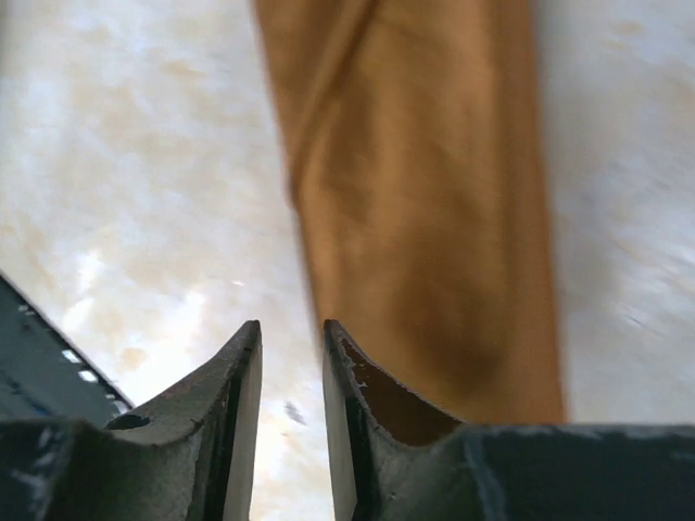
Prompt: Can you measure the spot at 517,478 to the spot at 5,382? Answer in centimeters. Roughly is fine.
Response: 37

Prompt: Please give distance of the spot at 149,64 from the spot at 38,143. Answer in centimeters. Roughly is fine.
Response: 9

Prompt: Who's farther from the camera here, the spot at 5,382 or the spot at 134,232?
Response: spot at 5,382

